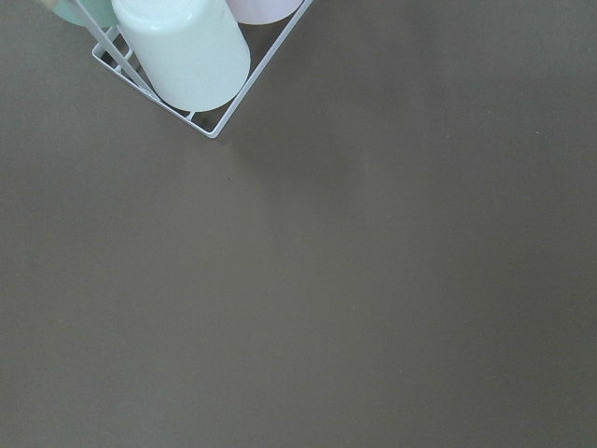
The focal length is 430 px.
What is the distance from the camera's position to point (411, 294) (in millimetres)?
393

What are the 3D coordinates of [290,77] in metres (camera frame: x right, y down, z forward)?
(-0.008, -0.139, 0.403)

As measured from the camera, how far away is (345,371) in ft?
1.273

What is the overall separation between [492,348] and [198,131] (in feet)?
1.091

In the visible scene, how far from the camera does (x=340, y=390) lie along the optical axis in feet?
1.269

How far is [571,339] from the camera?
39.2 centimetres

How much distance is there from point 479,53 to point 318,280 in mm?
261

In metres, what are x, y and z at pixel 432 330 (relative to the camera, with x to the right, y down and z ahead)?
(0.120, 0.094, 0.391)

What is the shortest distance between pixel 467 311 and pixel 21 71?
1.525 ft

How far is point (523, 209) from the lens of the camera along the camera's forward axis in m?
0.398

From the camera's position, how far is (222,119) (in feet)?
1.289

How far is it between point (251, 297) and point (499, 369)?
0.232m

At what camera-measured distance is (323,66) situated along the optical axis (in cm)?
40.4

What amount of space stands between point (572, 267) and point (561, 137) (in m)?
0.121

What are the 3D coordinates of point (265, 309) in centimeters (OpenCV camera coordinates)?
(-3.0, 7.4, 39.0)

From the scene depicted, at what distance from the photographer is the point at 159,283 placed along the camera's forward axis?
39.0cm

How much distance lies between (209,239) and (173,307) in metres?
0.069

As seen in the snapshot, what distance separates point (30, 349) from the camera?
0.385 meters
